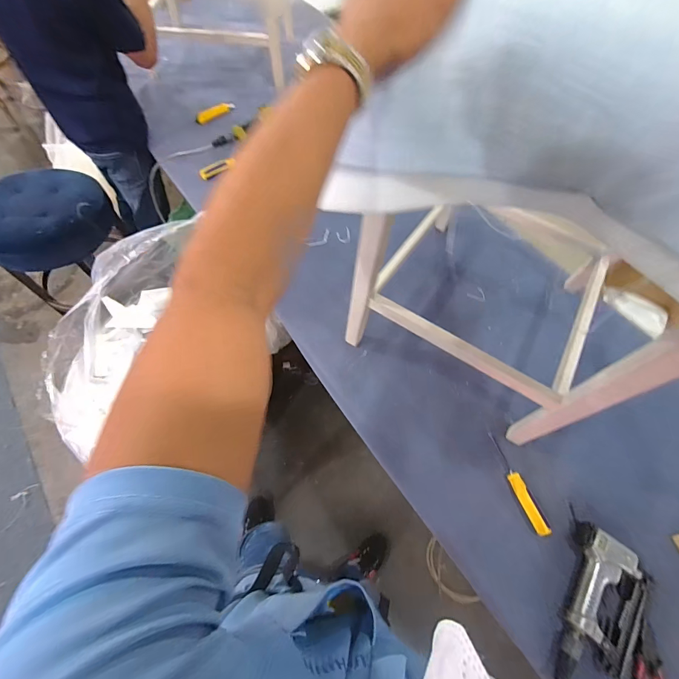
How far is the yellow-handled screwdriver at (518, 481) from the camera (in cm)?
70.0
